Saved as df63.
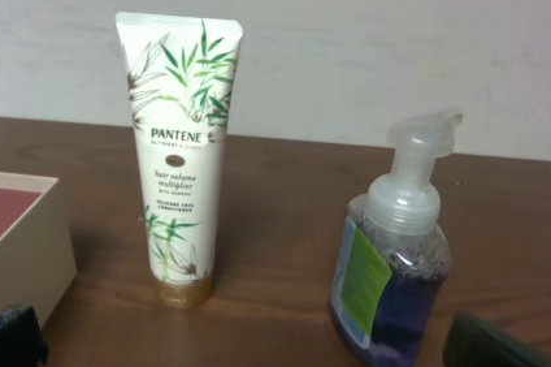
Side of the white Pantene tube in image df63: left.
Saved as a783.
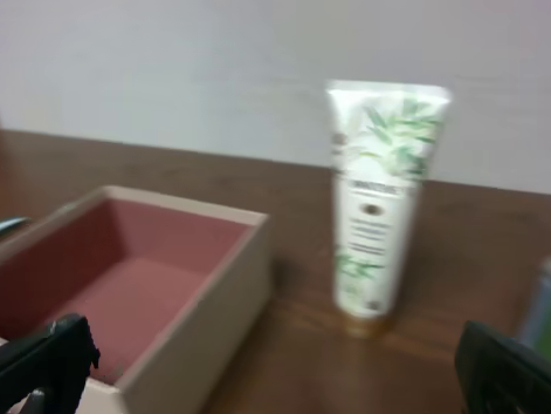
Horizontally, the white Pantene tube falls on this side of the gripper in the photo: right
